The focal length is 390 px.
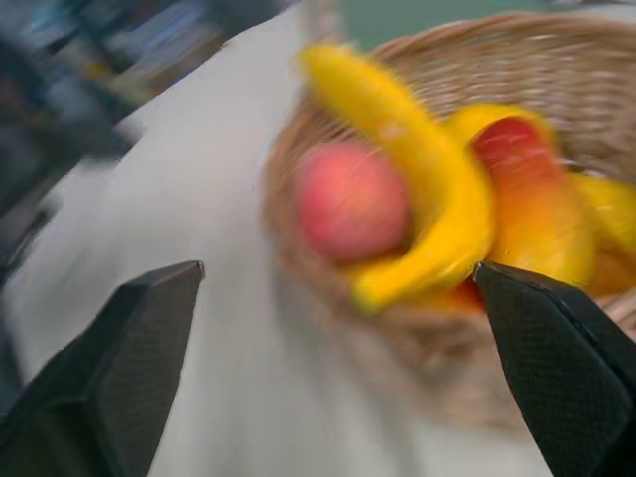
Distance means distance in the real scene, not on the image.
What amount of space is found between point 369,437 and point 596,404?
14.9 cm

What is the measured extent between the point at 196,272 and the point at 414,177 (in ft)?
0.413

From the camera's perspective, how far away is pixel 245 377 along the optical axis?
0.766ft

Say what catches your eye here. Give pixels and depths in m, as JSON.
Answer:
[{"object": "banana", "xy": [417, 169], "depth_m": 0.189}]

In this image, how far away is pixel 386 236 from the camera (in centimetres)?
18.7

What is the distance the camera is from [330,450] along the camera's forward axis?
7.60 inches

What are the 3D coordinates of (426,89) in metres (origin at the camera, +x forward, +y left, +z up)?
(0.255, -0.074, 0.097)

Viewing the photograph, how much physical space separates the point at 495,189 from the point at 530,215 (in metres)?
0.022

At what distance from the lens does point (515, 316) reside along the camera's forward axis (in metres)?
0.084

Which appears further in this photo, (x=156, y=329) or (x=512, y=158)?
(x=512, y=158)

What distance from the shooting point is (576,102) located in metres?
0.236

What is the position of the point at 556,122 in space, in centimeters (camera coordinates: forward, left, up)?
(24.4, -15.4, 7.3)

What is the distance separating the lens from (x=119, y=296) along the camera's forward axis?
0.074m

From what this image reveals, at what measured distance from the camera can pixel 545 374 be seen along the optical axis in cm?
7.3

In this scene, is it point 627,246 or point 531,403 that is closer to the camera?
point 531,403

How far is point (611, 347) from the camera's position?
6.1 centimetres

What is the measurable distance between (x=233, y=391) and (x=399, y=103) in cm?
18.5

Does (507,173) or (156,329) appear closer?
(156,329)
